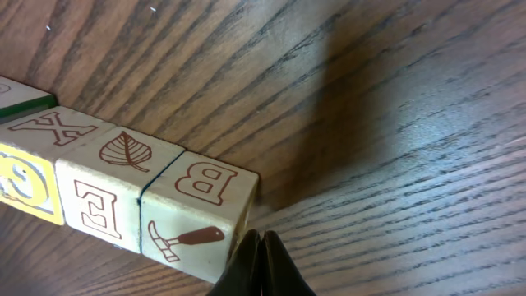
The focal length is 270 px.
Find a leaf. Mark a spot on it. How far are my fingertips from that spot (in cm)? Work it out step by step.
Where the fingertips would meet: at (260, 245), depth ≈ 9.5 cm
Leaf: at (123, 152), depth ≈ 9.1 cm
Forward = object depth − fingertip depth = 9.1 − 9.5 = -0.4 cm
Right of the fingertips ≈ -4.7 cm
Down from the fingertips ≈ -3.3 cm
Straight-line distance = √(forward² + right² + down²) = √((-0.4)² + (-4.7)² + (-3.3)²) = 5.8 cm
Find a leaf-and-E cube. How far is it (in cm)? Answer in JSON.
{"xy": [108, 169], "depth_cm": 8.2}
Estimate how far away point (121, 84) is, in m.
0.10
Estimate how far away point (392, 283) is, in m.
0.11
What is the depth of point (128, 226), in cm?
8.5
